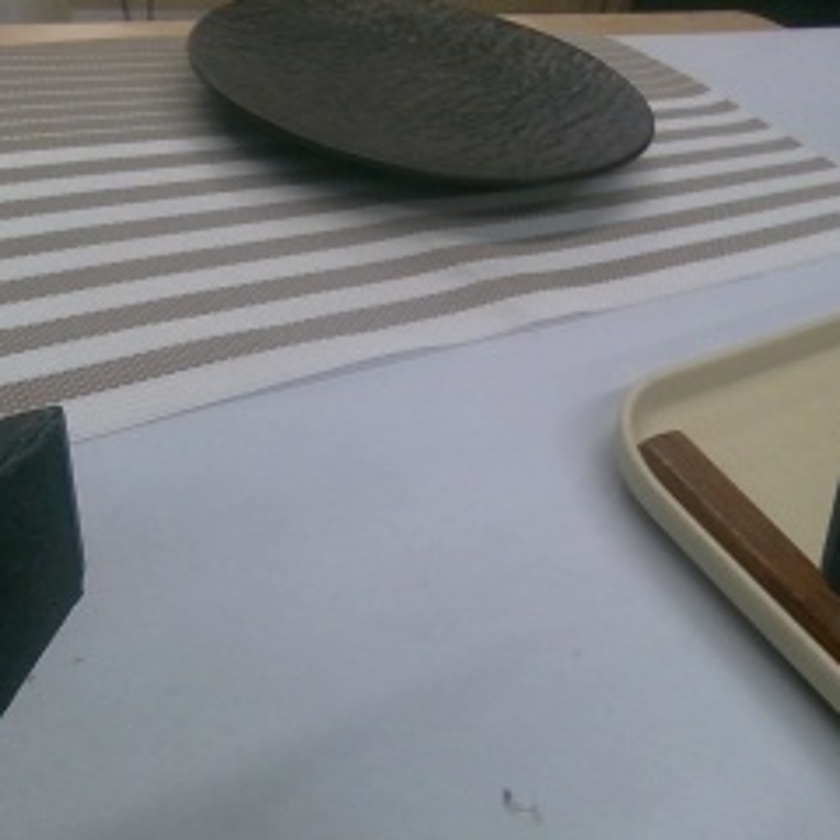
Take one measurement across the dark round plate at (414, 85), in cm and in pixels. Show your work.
True span ≈ 20.4 cm
Edges: (190, 40), (653, 132)
Span in the image = √((653 − 190)² + (132 − 40)²) = 472 px
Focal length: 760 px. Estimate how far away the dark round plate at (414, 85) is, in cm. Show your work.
Distance from the camera = focal length × true span / span in the image = 760 × 20.4 / 472 = 32.8 cm
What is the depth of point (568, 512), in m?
0.19
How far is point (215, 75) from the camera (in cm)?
30.7
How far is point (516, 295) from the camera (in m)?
0.26
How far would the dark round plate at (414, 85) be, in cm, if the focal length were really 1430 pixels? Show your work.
Distance from the camera = focal length × true span / span in the image = 1430 × 20.4 / 472 = 61.8 cm
